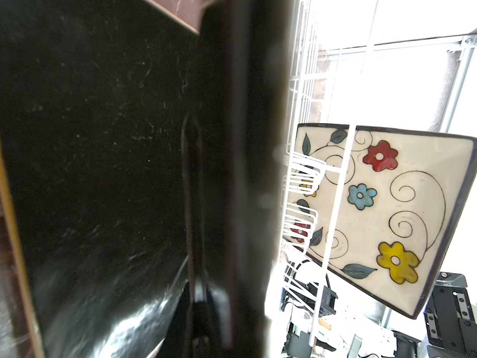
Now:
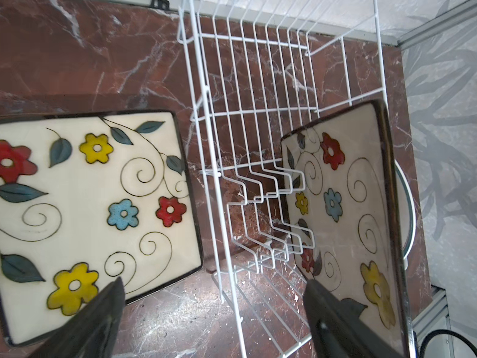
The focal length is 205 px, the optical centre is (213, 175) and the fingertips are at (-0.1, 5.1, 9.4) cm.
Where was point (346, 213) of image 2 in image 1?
[378, 205]
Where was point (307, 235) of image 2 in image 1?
[306, 213]
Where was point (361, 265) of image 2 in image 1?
[381, 242]
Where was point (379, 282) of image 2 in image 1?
[402, 256]
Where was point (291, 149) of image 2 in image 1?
[311, 137]
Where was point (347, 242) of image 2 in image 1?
[368, 226]
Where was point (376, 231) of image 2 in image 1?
[418, 223]
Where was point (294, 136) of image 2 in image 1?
[327, 129]
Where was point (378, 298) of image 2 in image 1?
[393, 265]
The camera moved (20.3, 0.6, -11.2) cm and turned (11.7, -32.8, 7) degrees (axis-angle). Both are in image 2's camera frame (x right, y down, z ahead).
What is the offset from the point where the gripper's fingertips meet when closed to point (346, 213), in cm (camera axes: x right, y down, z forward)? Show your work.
Match in image 1: (378, 205)
Lens distortion: small
Corrected for the turn = (378, 205) rotated by (-11.7, 32.8, -7) degrees = (901, 266)
Disparity in x = 901 − 346 = 555 px
Pixels from centre = 901 − 213 = 688 px
Depth = (focal length × move right − pixels from centre × move ahead) ÷ disparity = (205 × 20.3 − 688 × (-11.2)) ÷ 555 = (4161.5 − (-7705.6)) ÷ 555 = 11867.1 ÷ 555 = 21.4 cm
Right of the camera ≈ 13.9 cm
Down from the camera ≈ 3.7 cm
From the fingertips = (right, down, depth) − fingertips = (13.9, 3.7, 21.4) − (-0.1, 5.1, 9.4) = (14.0, -1.4, 12.0) cm
Between the fingers? no
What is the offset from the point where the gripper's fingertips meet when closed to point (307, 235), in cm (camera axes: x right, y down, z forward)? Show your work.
Match in image 1: (306, 213)
Lens distortion: small
Corrected for the turn = (306, 213) rotated by (-11.7, 32.8, -7) degrees = (568, 273)
Disparity in x = 568 − 307 = 261 px
Pixels from centre = 568 − 213 = 355 px
Depth = (focal length × move right − pixels from centre × move ahead) ÷ disparity = (205 × 20.3 − 355 × (-11.2)) ÷ 261 = (4161.5 − (-3976)) ÷ 261 = 8137.5 ÷ 261 = 31.2 cm
Right of the camera ≈ 14.3 cm
Down from the camera ≈ 8.6 cm
From the fingertips = (right, down, depth) − fingertips = (14.3, 8.6, 31.2) − (-0.1, 5.1, 9.4) = (14.4, 3.5, 21.8) cm
Between the fingers? no
